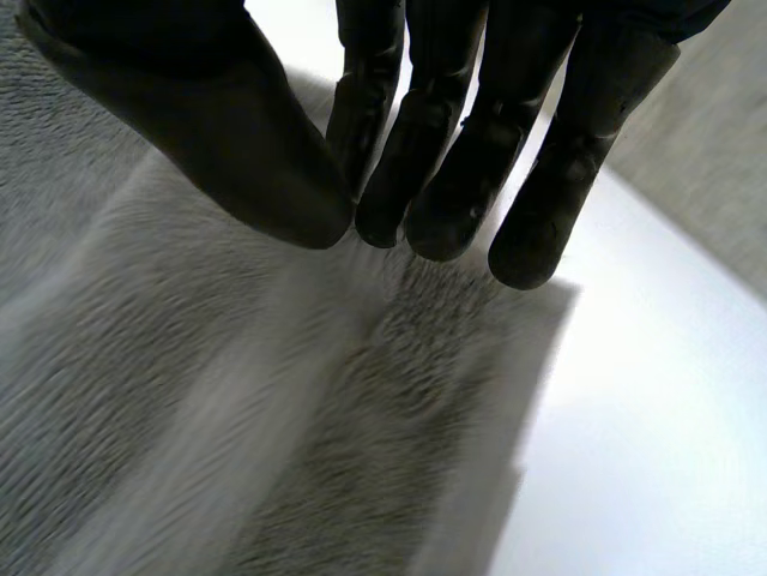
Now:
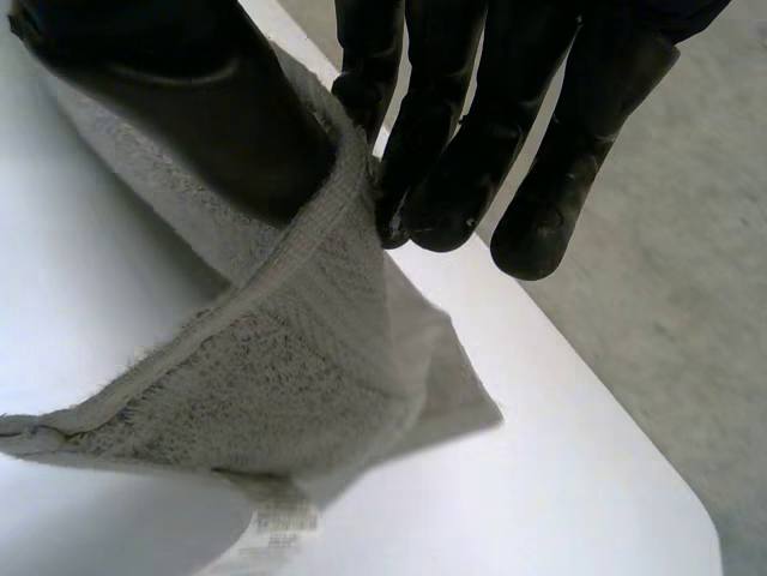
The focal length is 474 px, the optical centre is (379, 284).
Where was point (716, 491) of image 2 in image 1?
out of view
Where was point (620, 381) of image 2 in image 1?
out of view
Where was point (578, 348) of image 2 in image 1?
out of view
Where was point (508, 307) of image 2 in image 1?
[749, 332]
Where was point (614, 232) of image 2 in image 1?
out of view
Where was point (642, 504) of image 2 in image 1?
out of view
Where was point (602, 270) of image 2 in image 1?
out of view
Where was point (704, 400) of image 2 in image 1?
out of view
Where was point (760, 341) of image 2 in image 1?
out of view
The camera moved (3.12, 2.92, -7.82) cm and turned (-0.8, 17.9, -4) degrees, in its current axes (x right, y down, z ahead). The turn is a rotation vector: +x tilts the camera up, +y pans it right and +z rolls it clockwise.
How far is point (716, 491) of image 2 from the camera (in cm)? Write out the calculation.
In image 1: out of view, so can't triangulate
Estimated depth ≈ 62.1 cm
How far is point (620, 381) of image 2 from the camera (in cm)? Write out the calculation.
In image 1: out of view, so can't triangulate
Estimated depth ≈ 66.2 cm
